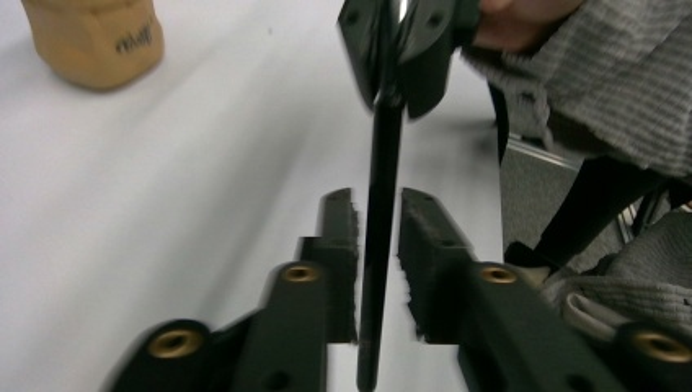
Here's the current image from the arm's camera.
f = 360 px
[request] Give me the range from the camera to the thin black brush at pixel <379, 245>. Answer in centimetres.
[reply] roughly 9.3 cm
[request] Is point <469, 358> nearer the camera than the label at pixel <134, 43>, or is it the reverse?
[reply] point <469, 358>
[request] Could you check if point <185, 167> is closer to the camera than 10 cm? (yes/no)
[reply] no
[request] Estimate the distance from the camera to point <51, 376>. Answer in centimetres.
[reply] roughly 16.0 cm
[request] Can you see whether point <627, 196> or point <247, 178> is farther from the camera?
[reply] point <627, 196>
[request] How far back from the lens is point <185, 49> in centimetres?
[reply] roughly 31.2 cm
